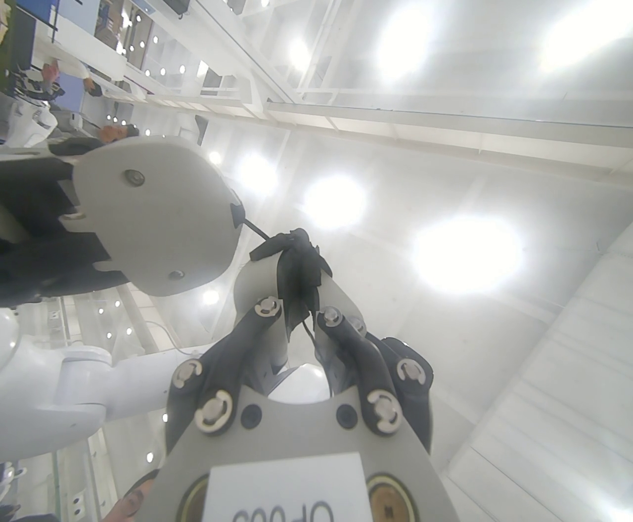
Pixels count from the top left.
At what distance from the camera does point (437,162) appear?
About 4.79 meters
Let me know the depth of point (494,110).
About 3.89 meters
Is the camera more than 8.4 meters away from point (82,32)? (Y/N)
N
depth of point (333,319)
About 0.09 meters
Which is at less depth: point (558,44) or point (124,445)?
Point (558,44)
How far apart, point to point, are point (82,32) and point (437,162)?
About 7.38 meters
